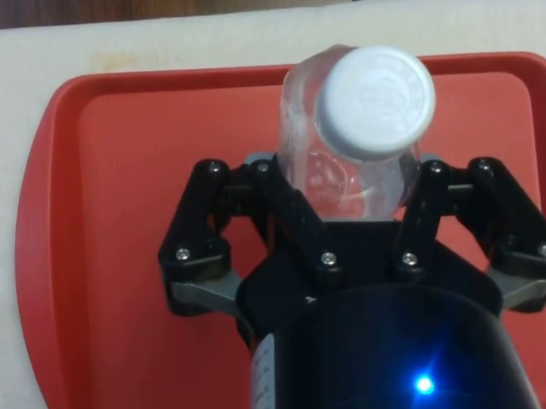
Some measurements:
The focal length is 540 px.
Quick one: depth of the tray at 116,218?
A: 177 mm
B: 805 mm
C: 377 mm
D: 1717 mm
C: 377 mm
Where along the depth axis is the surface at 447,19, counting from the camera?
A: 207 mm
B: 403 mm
B: 403 mm
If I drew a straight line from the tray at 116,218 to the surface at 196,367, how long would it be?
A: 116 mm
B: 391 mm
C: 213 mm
A: 116 mm
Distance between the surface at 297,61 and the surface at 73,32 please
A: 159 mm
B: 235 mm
A: 159 mm
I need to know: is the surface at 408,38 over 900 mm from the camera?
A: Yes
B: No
B: No
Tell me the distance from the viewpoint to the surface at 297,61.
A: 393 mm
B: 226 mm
A: 393 mm
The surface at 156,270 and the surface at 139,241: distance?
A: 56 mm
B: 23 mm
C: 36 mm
B: 23 mm
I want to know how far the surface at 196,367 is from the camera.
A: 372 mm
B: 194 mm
A: 372 mm
